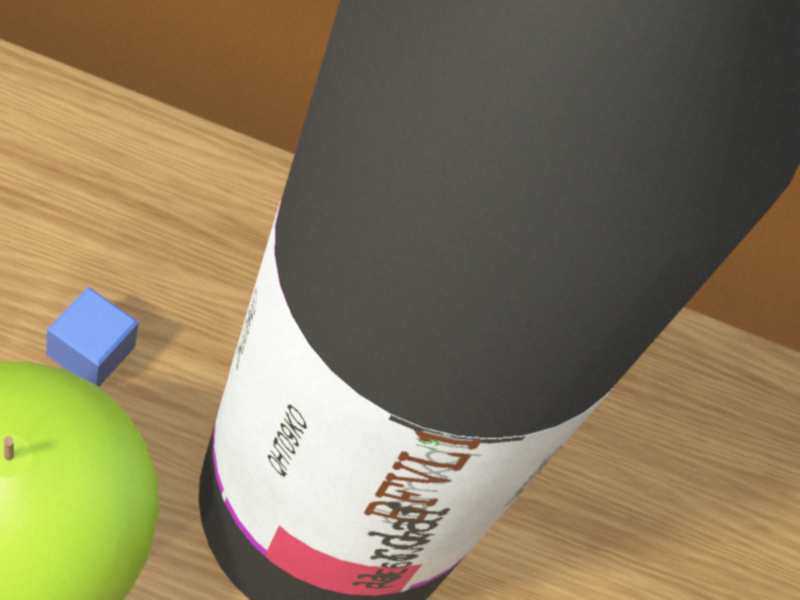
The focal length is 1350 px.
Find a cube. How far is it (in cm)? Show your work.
Position in the image: (91, 337)
Endpoints: (60, 315), (122, 360)
Apparent span = sqrt((122 - 60)^2 + (360 - 315)^2) = 77 px
True span ≈ 2.5 cm
Distance from the camera = focal length * true span / apparent span = 1350 * 2.5 / 77 = 43.8 cm
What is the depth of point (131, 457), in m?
0.36
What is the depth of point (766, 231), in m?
1.47
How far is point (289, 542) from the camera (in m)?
0.37
